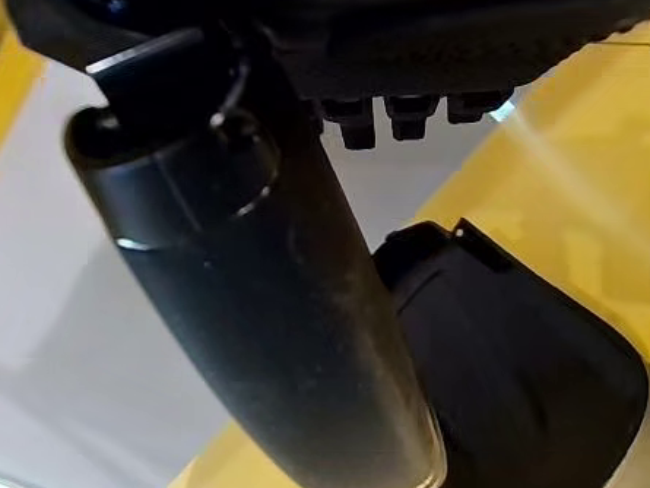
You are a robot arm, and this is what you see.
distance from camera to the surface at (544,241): 29.0 cm
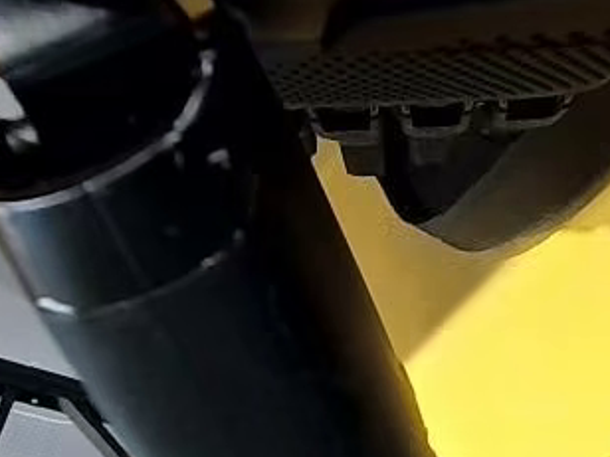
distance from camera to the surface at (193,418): 6.7 cm
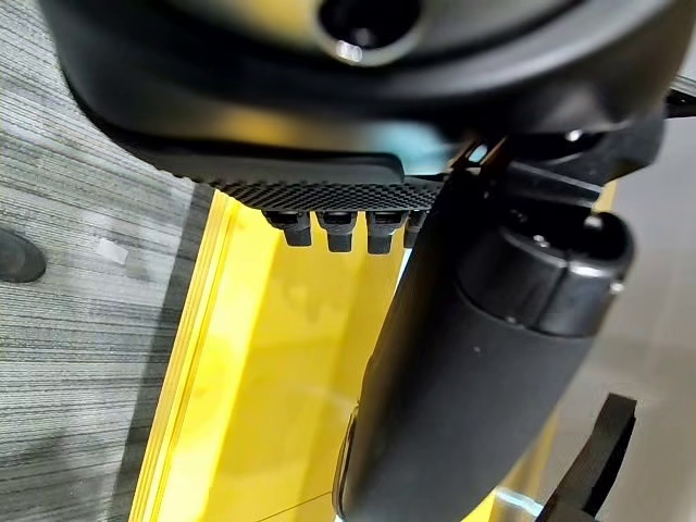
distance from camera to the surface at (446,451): 9.6 cm
